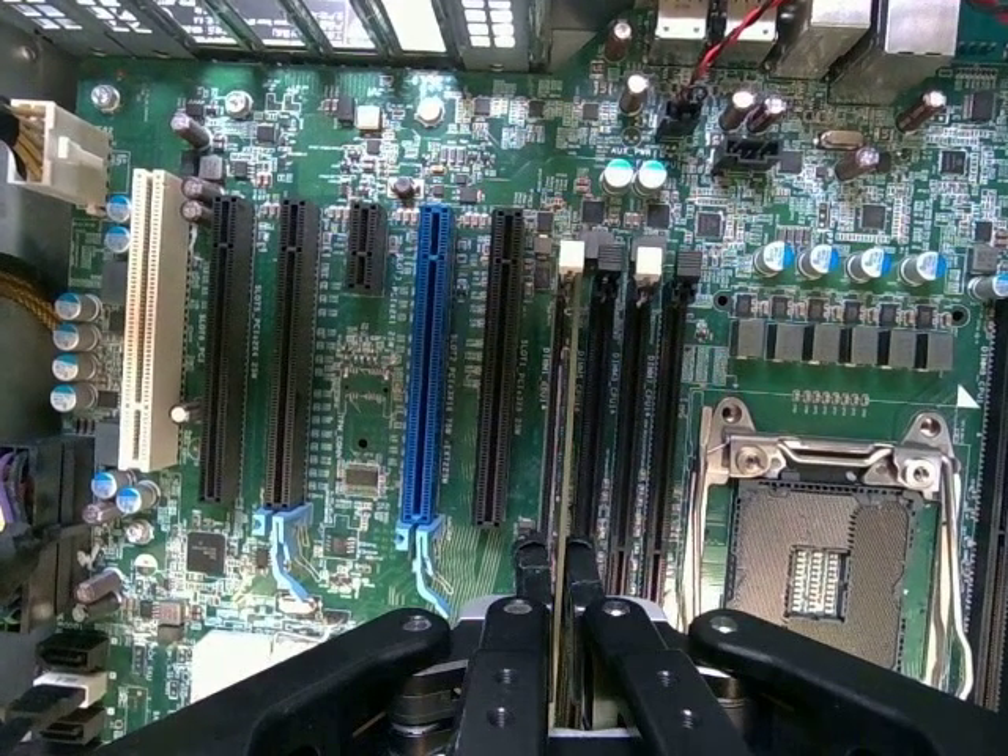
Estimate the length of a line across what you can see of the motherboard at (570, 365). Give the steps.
True span ≈ 27.0 cm
Opposite edges: (74, 390), (994, 344)
Apparent span = √((994 - 74)² + (390 - 344)²) = 921 px
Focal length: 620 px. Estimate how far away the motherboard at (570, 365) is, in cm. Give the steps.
Depth = focal length × true span / apparent span = 620 × 27.0 / 921 = 18.2 cm
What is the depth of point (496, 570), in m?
0.18
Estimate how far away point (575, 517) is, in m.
0.18
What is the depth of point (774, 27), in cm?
16.1
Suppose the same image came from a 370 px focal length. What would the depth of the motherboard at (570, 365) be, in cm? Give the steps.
Depth = focal length × true span / apparent span = 370 × 27.0 / 921 = 10.8 cm
